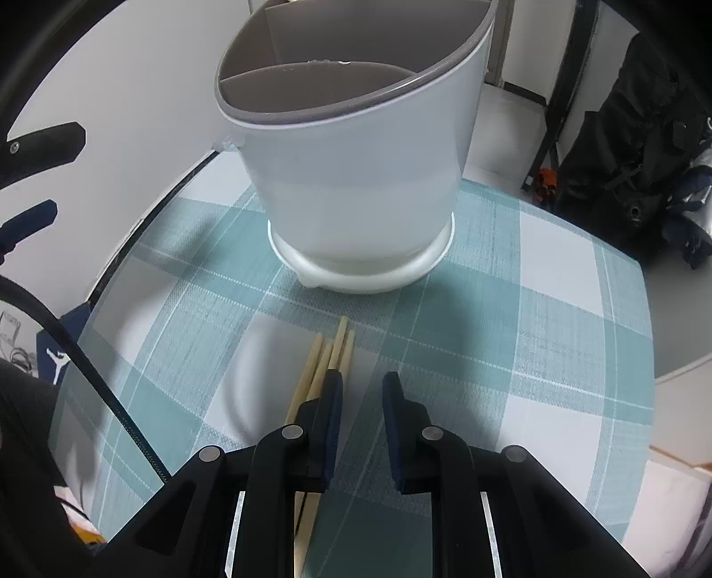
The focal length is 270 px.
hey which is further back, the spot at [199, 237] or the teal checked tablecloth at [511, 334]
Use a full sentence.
Comparing the teal checked tablecloth at [511, 334] and the spot at [199, 237], the more distant object is the spot at [199, 237].
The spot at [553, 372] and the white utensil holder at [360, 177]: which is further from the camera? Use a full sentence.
Between the spot at [553, 372] and the white utensil holder at [360, 177], the one lying at greater depth is the spot at [553, 372].
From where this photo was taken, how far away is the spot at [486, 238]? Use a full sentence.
Looking through the camera, the spot at [486, 238] is about 17.0cm away.
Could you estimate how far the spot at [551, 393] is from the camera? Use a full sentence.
The estimated depth of the spot at [551, 393] from the camera is 12.1cm.
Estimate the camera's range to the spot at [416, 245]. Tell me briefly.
The spot at [416, 245] is at a depth of 12.3cm.
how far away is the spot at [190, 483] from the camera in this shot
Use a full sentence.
The image puts the spot at [190, 483] at a depth of 5.0cm.
